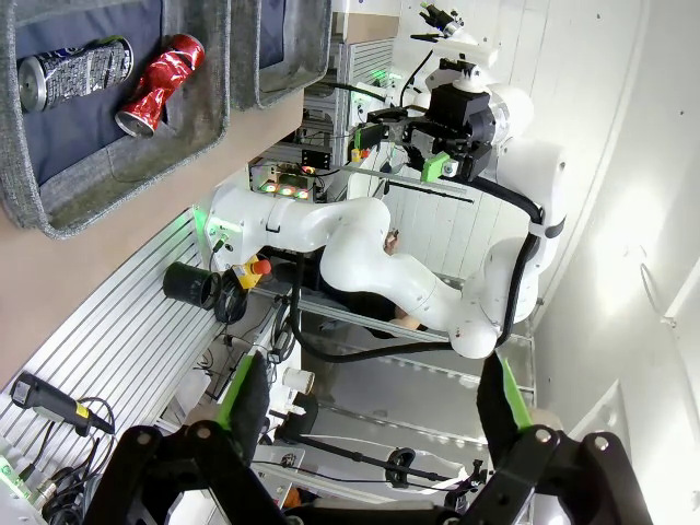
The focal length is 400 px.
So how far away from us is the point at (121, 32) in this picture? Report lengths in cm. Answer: 32.0
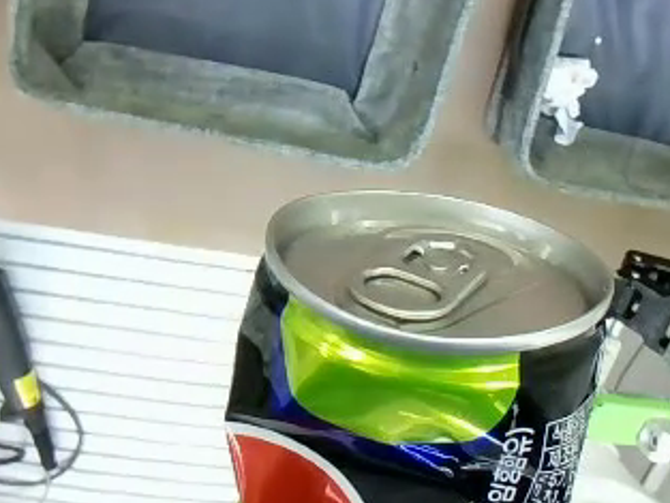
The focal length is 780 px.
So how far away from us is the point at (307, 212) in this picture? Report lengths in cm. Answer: 12.0
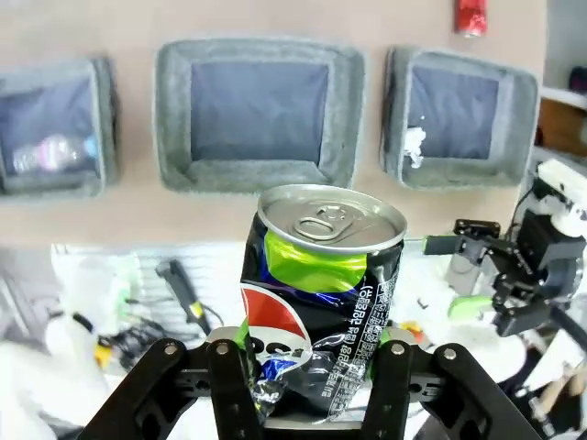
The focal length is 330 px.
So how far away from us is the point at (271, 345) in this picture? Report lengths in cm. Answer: 11.1
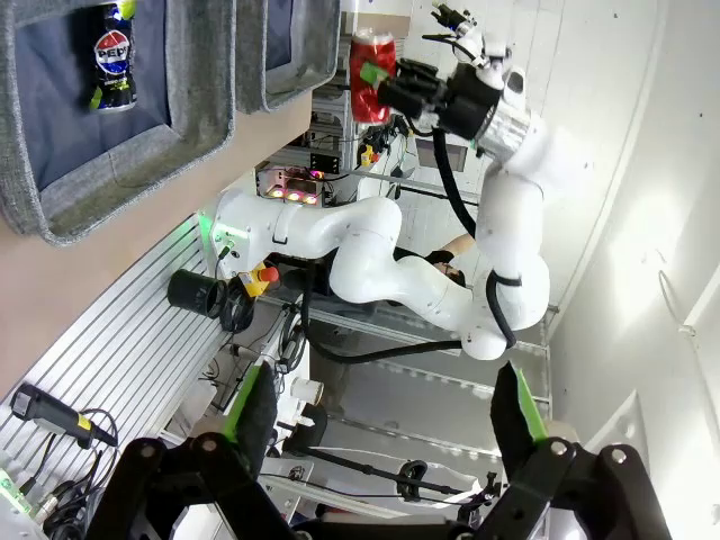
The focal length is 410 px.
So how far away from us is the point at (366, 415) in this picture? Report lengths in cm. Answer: 304.6
